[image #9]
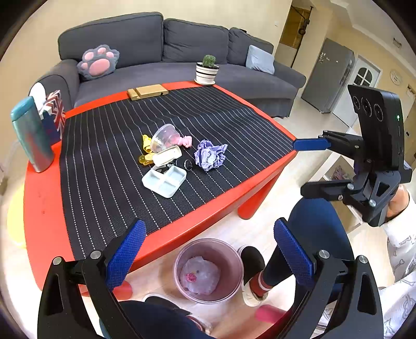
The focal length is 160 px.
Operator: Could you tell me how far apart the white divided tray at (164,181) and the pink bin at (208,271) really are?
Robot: 0.478 meters.
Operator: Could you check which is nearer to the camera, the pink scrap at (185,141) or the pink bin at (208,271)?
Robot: The pink scrap.
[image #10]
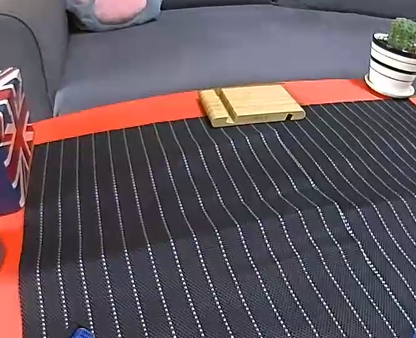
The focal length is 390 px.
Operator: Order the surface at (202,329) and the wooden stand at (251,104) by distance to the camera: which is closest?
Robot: The surface at (202,329).
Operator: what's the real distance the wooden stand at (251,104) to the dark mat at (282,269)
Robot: 0.260 meters.
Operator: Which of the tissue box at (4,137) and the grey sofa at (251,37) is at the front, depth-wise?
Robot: The tissue box.
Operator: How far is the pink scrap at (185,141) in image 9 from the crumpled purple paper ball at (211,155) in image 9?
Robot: 0.074 meters.
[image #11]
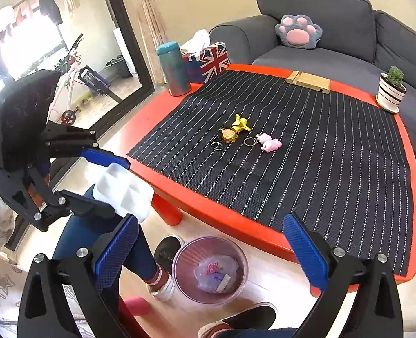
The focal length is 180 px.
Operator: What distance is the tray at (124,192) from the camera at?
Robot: 0.154 meters.
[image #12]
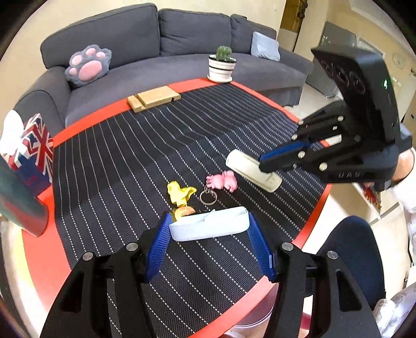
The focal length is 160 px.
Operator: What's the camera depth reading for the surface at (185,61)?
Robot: 0.762 meters.
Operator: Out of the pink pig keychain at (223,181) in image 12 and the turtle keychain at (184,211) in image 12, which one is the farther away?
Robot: The pink pig keychain.
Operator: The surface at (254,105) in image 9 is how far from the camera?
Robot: 1.251 meters.
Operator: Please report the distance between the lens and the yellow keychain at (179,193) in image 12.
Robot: 0.200 meters.
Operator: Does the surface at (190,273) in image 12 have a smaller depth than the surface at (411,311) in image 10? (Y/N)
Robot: Y.
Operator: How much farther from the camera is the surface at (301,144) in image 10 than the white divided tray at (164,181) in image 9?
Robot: 0.222 meters.
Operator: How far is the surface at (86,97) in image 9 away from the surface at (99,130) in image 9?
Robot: 0.416 meters.
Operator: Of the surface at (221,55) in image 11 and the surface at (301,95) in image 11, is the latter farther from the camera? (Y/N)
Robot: N.
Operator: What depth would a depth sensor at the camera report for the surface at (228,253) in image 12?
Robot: 0.181 meters.
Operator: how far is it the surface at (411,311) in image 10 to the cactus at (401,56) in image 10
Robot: 0.413 meters.
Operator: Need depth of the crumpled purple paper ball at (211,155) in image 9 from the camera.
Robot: 0.272 meters.
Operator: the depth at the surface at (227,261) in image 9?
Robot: 0.508 meters.
